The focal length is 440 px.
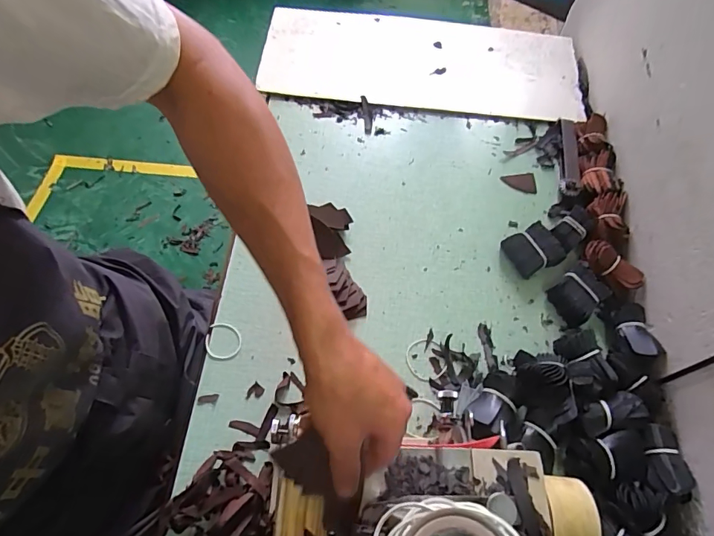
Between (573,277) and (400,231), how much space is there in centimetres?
23.6

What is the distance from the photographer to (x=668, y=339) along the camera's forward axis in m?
0.52

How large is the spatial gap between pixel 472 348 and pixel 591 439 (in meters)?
0.16

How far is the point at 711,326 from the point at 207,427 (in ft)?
1.82

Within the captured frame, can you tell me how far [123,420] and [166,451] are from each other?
11.2 cm

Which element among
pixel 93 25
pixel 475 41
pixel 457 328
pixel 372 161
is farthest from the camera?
pixel 475 41

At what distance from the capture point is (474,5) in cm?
212.7

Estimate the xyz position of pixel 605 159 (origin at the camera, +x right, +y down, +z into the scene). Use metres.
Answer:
(0.371, -0.161, 0.654)

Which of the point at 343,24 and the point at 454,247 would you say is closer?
the point at 454,247

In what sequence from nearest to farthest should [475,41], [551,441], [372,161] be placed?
[551,441]
[372,161]
[475,41]

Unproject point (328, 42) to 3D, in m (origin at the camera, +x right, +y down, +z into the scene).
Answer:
(-0.052, -0.412, 0.804)

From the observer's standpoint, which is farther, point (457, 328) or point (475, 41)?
point (475, 41)

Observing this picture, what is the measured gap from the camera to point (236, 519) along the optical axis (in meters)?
0.44

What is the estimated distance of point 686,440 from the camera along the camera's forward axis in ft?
1.59

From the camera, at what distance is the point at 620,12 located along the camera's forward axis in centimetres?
72.6

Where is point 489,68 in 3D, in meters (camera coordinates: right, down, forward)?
(0.236, -0.356, 0.784)

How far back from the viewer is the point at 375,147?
2.253ft

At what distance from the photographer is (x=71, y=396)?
34.1 cm

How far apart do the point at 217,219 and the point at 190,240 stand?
115mm

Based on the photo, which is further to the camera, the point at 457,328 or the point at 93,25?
the point at 457,328

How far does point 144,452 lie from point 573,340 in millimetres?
500

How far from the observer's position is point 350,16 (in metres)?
0.80

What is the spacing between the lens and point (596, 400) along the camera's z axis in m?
0.50
